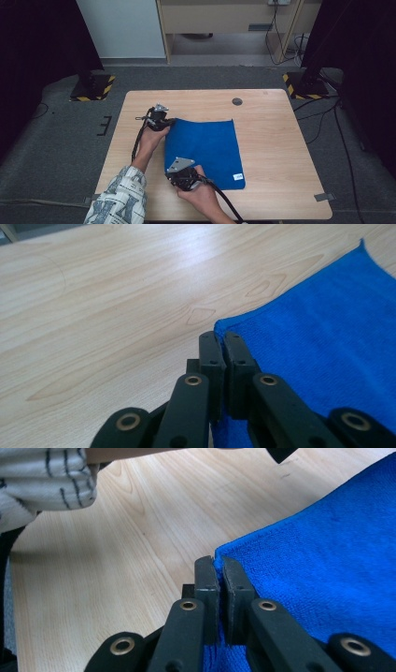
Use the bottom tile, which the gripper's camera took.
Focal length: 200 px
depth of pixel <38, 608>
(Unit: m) 0.159
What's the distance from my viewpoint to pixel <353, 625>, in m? 0.126
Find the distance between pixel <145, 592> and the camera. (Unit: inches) 6.5
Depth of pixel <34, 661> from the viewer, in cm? 13.8
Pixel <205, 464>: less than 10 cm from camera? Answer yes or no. no
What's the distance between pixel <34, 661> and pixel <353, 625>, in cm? 21.1
